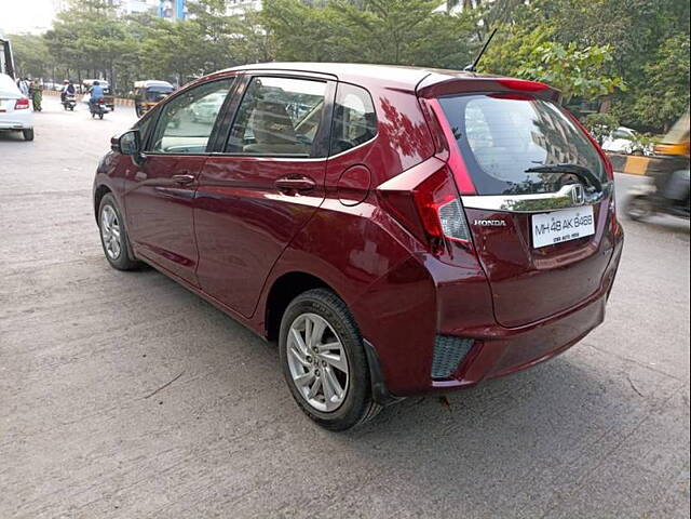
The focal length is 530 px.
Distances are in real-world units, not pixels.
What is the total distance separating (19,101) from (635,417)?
12.7 metres

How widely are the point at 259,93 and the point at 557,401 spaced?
2169mm

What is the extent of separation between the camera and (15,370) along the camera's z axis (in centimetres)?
268

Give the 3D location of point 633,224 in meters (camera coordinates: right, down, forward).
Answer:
(0.51, -0.06, 0.93)

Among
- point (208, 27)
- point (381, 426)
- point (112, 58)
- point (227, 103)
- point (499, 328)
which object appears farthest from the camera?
point (112, 58)

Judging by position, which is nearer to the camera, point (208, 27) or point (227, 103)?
point (227, 103)

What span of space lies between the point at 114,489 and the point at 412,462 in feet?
3.77

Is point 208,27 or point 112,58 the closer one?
point 208,27

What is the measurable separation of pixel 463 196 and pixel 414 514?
1.15 metres

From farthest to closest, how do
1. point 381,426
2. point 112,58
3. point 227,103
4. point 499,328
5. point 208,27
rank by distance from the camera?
point 112,58, point 208,27, point 227,103, point 381,426, point 499,328

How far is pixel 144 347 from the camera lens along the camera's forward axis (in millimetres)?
2984

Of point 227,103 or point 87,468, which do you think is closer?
point 87,468

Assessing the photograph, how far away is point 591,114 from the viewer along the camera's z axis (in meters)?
1.38

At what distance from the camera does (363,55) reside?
988 centimetres

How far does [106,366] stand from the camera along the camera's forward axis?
2.77 m

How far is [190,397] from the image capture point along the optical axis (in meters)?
2.53

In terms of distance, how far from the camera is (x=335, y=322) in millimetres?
2176

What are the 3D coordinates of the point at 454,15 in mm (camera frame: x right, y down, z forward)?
(1111, -2493, 5391)

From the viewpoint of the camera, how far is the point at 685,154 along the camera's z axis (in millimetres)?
641

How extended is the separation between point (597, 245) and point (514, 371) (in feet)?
2.02

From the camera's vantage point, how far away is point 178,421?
92.6 inches

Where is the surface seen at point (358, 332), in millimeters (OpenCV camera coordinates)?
(54, 293, 2115)

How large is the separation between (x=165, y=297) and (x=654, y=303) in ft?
10.2
